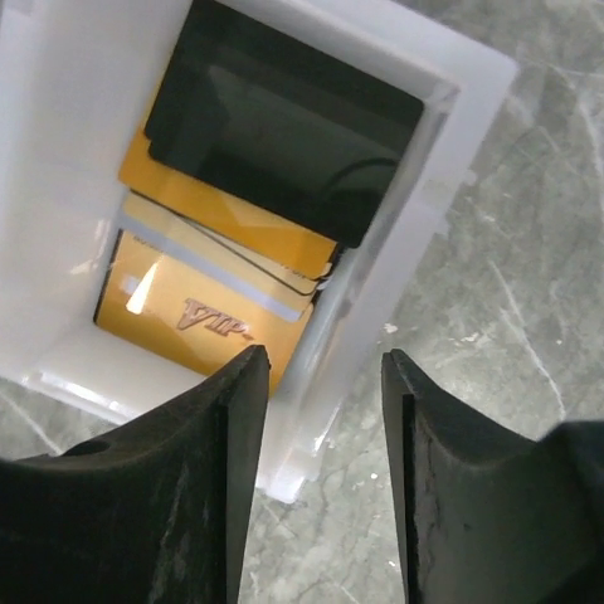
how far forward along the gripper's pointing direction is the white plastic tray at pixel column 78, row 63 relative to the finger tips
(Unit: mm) 73
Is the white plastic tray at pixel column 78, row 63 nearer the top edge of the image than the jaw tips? yes
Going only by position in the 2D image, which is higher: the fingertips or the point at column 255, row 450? the fingertips
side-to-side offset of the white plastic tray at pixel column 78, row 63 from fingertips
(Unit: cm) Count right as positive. -8.1
